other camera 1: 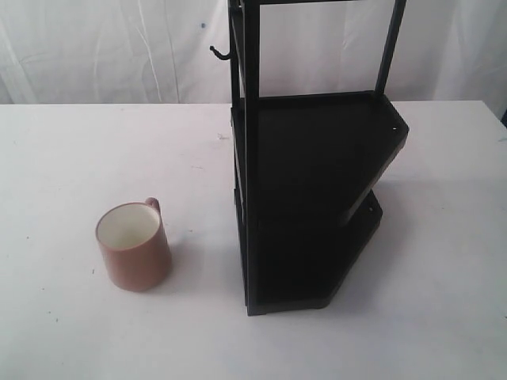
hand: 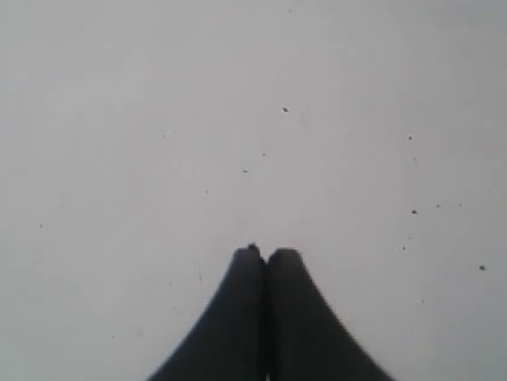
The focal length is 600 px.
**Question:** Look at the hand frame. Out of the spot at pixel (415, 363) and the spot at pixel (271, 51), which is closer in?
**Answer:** The spot at pixel (415, 363)

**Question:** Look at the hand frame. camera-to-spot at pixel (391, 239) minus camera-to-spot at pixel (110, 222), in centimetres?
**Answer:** -4.6 centimetres

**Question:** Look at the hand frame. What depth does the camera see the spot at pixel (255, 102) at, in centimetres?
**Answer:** 36.2 centimetres

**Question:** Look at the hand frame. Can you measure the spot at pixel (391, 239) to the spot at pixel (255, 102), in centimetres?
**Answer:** 13.1 centimetres

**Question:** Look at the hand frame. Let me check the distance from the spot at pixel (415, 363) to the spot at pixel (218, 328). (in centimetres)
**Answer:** 16.7 centimetres

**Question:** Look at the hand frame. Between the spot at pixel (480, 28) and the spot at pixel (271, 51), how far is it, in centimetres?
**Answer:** 13.3 centimetres

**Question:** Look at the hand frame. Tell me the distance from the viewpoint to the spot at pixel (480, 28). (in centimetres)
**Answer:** 36.5 centimetres

